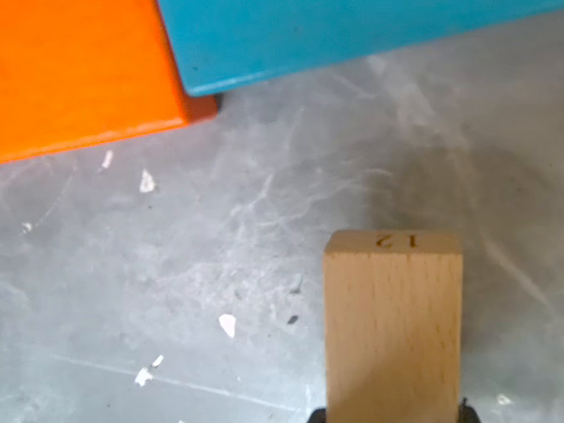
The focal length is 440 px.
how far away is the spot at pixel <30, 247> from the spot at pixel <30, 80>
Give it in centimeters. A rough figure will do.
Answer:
Around 5 cm.
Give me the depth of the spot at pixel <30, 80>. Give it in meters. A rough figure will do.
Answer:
Depth: 0.10 m.
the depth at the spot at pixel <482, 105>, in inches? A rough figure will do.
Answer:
Depth: 3 in.
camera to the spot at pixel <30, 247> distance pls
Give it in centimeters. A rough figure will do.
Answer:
13 cm.
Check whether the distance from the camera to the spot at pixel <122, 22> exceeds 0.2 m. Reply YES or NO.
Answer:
NO
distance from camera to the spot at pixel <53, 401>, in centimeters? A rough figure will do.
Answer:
14 cm, roughly.
